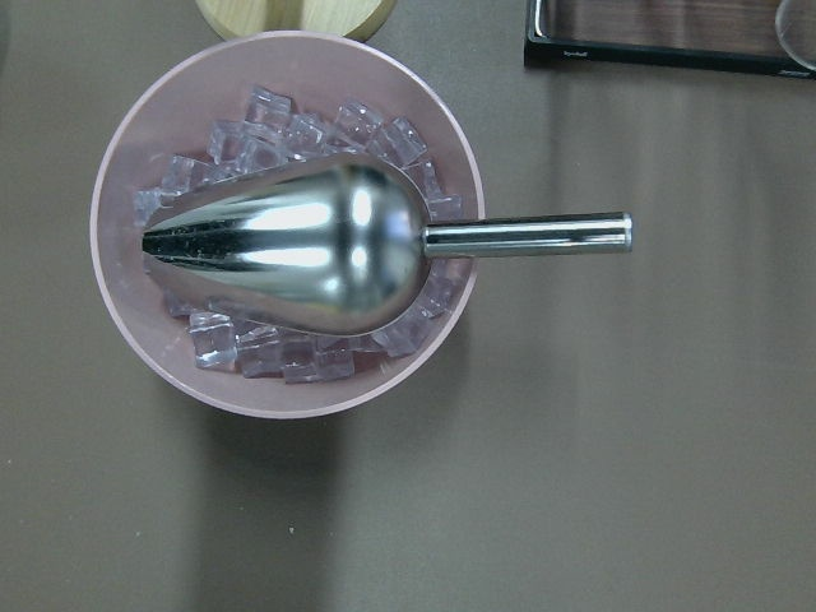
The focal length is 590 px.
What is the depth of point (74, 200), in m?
0.398
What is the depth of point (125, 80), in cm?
40.5
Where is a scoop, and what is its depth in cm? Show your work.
Position in the image: (321, 245)
Edges: (367, 155), (403, 310)
Apparent size = sqrt((403 - 367)**2 + (310 - 155)**2) = 159 px
Physical size ~ 7.9 cm
Depth = focal length * physical size / apparent size = 590 * 7.9 / 159 = 29.3 cm
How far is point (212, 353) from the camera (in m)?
0.318
